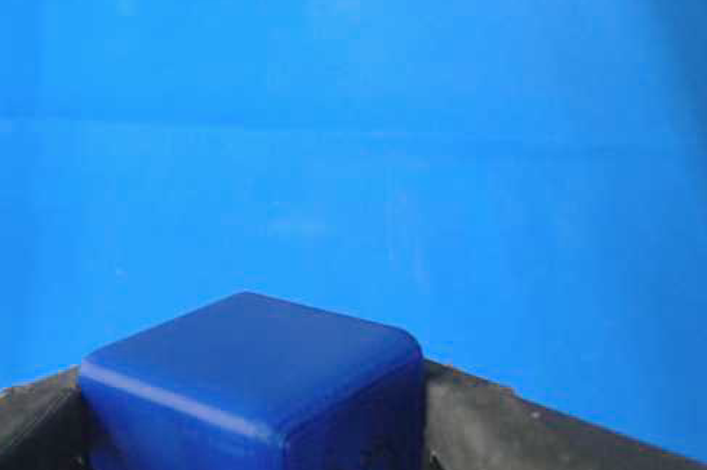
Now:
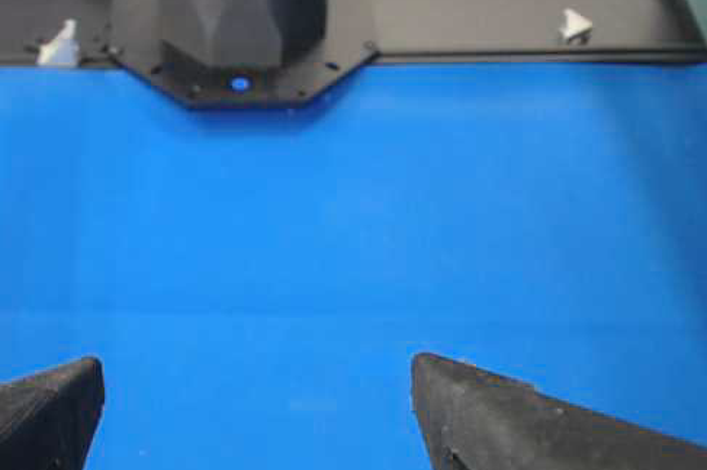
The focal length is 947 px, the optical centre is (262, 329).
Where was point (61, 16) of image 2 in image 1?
out of view
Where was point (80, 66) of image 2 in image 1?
out of view
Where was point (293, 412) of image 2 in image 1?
[270, 222]
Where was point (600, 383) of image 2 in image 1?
[585, 197]
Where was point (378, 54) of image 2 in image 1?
out of view
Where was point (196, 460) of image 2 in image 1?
[169, 272]
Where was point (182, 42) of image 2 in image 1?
out of view
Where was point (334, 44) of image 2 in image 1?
out of view
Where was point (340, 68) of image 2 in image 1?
out of view
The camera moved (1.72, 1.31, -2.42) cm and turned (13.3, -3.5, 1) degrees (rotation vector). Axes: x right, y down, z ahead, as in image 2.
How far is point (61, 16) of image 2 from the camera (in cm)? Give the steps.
Match in image 1: out of view, so can't triangulate
Depth by eye ≈ 74.4 cm
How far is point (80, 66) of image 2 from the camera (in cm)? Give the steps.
Match in image 1: out of view, so can't triangulate
Depth by eye ≈ 69.2 cm
